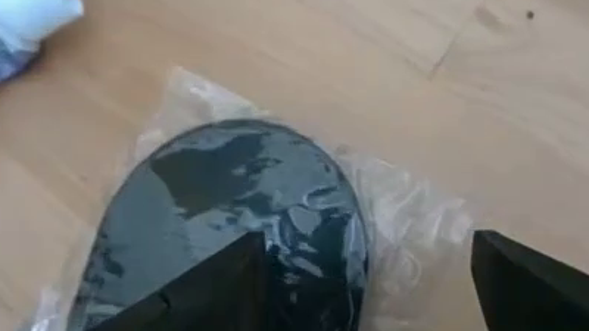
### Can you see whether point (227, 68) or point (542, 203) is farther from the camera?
In terms of distance to the camera, between point (227, 68) and point (542, 203) the larger belongs to point (227, 68).

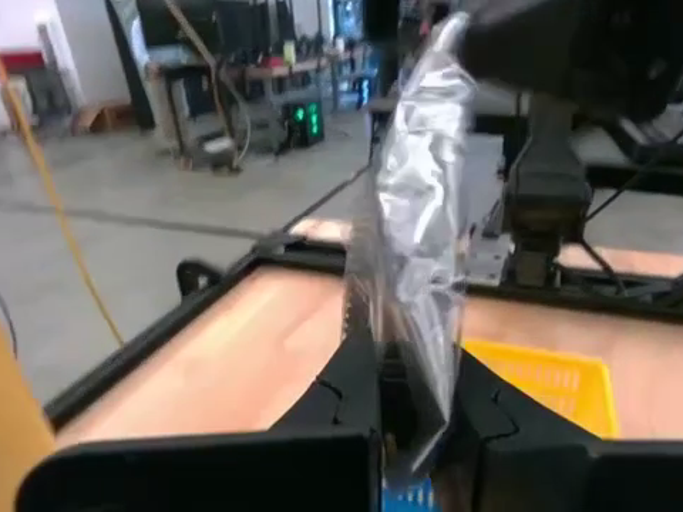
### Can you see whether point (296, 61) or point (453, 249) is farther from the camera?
In terms of distance to the camera, between point (296, 61) and point (453, 249) the larger belongs to point (296, 61).

